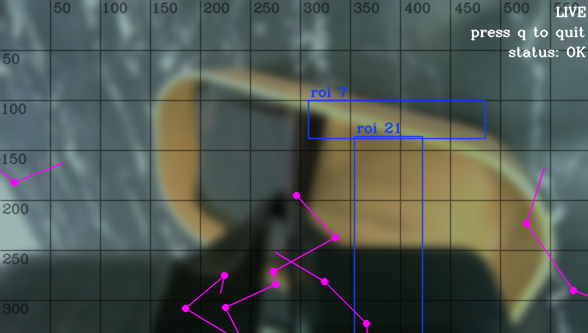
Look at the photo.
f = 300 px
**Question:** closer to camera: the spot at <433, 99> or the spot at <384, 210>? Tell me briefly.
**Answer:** Going with the spot at <433, 99>.

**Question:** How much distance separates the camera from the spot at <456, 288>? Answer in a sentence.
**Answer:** It's 31 mm away.

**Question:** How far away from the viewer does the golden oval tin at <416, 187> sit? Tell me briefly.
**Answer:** Maybe 151 mm.

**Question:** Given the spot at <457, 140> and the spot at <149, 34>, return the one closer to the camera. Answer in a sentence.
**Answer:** The spot at <457, 140> is the nearer one.

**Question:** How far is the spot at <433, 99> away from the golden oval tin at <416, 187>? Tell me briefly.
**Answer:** approx 44 mm

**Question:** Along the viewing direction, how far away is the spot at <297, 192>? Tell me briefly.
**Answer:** Approximately 163 mm.

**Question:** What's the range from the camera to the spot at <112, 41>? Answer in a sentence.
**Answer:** Its depth is about 233 mm.

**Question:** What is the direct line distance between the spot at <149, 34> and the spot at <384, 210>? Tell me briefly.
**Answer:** Just about 197 mm.

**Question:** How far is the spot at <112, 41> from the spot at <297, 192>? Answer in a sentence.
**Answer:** That's roughly 196 mm.

